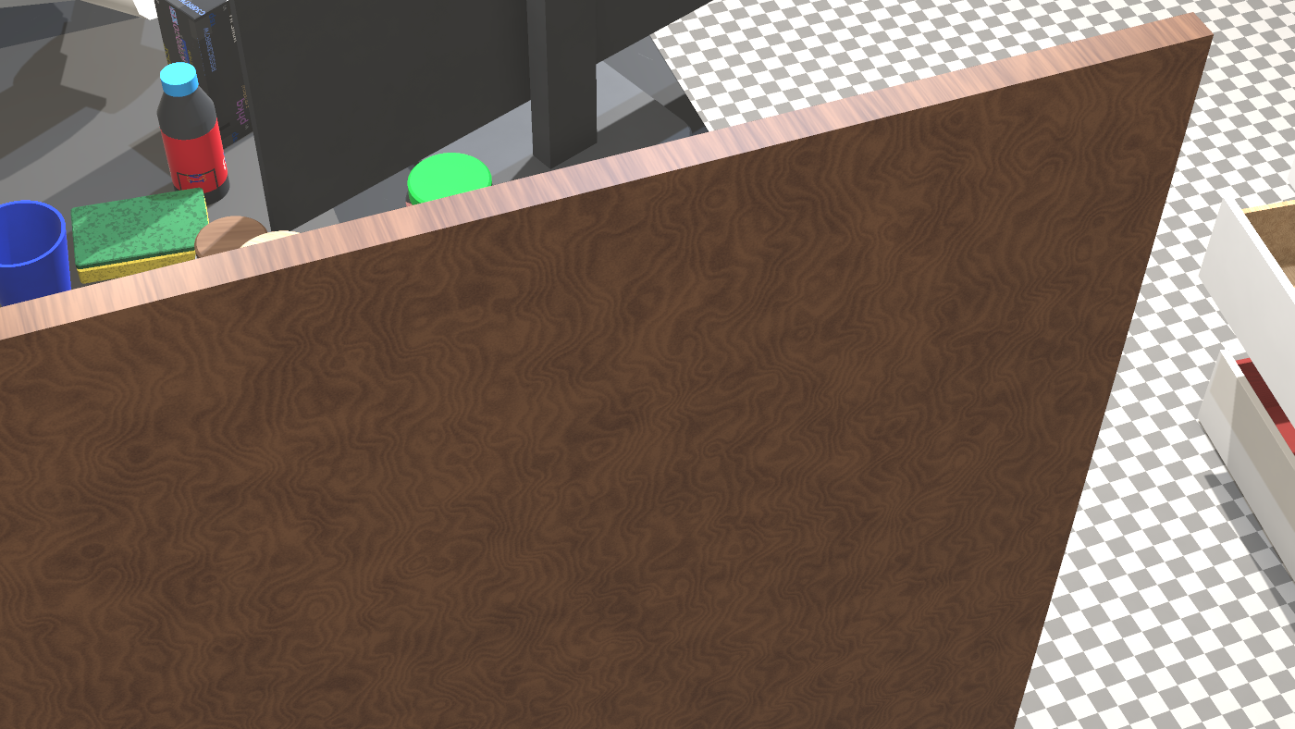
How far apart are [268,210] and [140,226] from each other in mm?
161

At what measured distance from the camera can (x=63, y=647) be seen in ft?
3.317

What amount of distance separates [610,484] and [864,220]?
21.1 centimetres

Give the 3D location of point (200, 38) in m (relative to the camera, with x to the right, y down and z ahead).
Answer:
(-0.387, -0.282, 1.671)

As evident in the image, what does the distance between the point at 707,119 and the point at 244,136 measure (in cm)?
155.4

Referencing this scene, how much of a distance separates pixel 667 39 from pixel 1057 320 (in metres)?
2.329

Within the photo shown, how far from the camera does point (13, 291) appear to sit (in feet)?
5.161

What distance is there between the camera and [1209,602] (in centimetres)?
259.4

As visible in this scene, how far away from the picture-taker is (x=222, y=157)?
1.702 meters

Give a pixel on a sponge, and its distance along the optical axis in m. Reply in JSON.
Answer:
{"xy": [137, 234], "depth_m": 1.657}

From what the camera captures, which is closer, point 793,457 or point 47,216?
point 793,457

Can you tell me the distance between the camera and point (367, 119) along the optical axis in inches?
62.15

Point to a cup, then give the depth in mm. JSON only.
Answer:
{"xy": [31, 241], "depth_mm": 1621}

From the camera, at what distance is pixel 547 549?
3.636ft

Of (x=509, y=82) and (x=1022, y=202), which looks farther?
(x=509, y=82)

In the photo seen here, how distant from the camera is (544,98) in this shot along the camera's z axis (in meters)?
1.685

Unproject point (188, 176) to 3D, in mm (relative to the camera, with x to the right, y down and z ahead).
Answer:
(-402, -165, 1690)

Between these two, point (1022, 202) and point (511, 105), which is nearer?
point (1022, 202)

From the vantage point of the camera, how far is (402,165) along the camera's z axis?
1.641m
